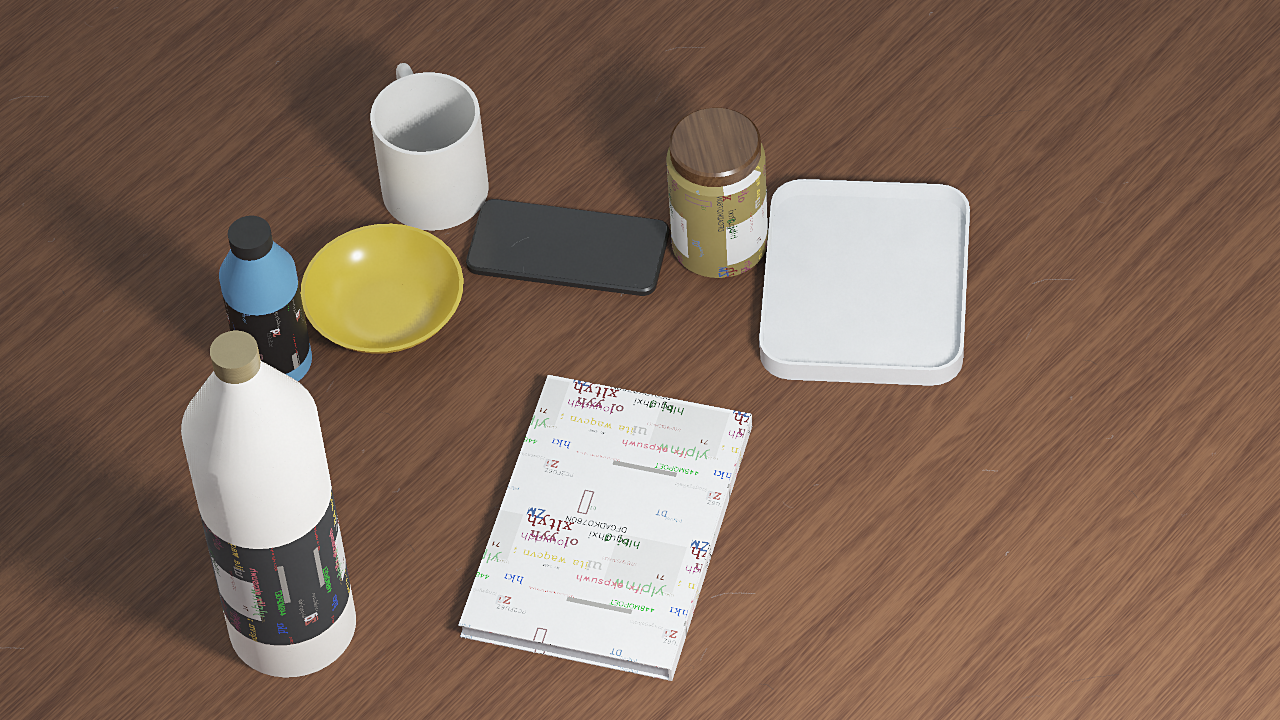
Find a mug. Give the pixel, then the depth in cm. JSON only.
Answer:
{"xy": [429, 150], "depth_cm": 289.1}

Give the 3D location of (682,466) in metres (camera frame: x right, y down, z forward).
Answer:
(0.030, 0.075, 2.690)

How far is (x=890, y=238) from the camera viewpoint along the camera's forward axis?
2821mm

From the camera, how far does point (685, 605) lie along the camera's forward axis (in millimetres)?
2620

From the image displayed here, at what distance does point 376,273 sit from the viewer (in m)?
2.821

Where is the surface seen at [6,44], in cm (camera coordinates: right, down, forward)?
(-49.2, -24.5, 298.2)

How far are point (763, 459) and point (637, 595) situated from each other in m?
0.152

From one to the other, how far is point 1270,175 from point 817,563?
1.580 feet

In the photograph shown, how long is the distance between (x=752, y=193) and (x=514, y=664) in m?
0.388

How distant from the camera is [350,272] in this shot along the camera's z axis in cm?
281.7

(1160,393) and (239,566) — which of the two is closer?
(239,566)

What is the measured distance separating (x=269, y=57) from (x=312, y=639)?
567 mm

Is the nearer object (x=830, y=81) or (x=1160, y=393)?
(x=1160, y=393)

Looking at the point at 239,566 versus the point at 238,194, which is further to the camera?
the point at 238,194

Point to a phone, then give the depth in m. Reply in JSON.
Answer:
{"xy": [568, 247], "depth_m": 2.823}

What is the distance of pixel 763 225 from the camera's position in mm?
2788

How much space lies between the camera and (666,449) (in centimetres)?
270.0

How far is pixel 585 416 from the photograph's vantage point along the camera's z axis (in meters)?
2.720

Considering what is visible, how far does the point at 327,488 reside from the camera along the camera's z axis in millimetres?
2504
